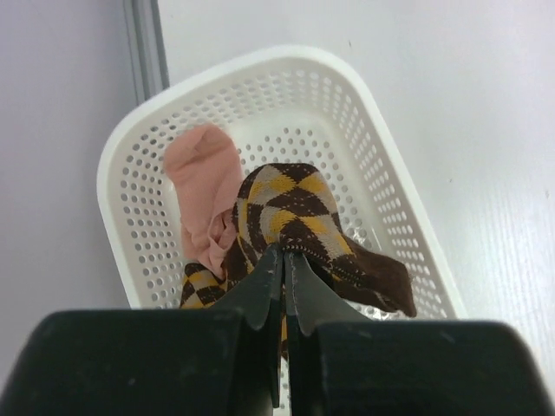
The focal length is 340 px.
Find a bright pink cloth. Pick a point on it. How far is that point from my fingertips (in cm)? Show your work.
Where the fingertips would meet: pixel (284, 252), depth: about 14.9 cm
Bright pink cloth: pixel (201, 159), depth: about 34.5 cm
Ahead = object depth - fingertip depth = 34.5 - 14.9 = 19.6 cm
Right of the fingertips: about -8.3 cm
Down from the fingertips: about -6.9 cm
Total distance = sqrt(ahead^2 + right^2 + down^2) = sqrt(19.6^2 + (-8.3)^2 + (-6.9)^2) = 22.4 cm
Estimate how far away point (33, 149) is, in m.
0.300
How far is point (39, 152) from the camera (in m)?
0.302
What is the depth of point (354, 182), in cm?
33.7
